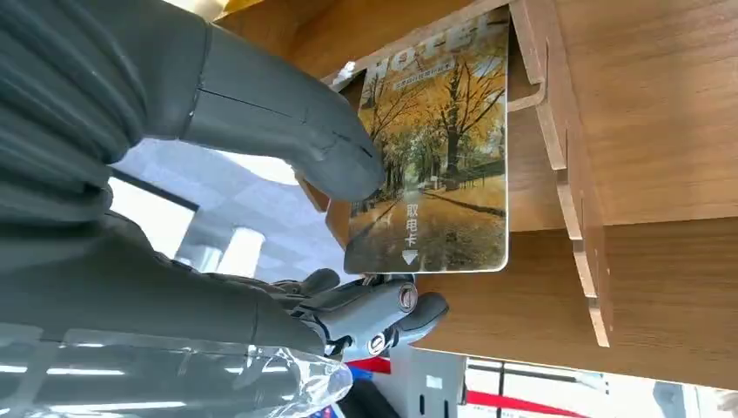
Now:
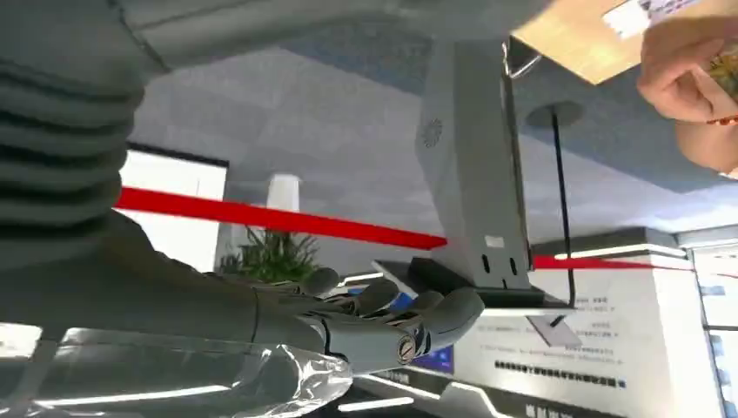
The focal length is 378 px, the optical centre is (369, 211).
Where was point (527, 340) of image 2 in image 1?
out of view
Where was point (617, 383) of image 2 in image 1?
out of view
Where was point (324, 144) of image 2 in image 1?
[297, 217]
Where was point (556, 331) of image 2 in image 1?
out of view
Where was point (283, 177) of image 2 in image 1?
[249, 232]
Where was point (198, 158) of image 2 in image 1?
[169, 196]
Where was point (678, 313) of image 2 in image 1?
out of view
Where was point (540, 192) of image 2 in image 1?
hidden
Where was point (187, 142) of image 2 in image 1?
[164, 180]
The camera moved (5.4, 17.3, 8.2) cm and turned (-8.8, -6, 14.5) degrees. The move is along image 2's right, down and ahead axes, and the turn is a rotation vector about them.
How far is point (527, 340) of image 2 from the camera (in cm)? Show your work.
Match in image 1: out of view, so can't triangulate
Estimated depth ≈ 485.2 cm
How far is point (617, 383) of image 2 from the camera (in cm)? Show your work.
Match in image 1: out of view, so can't triangulate
Estimated depth ≈ 391.4 cm
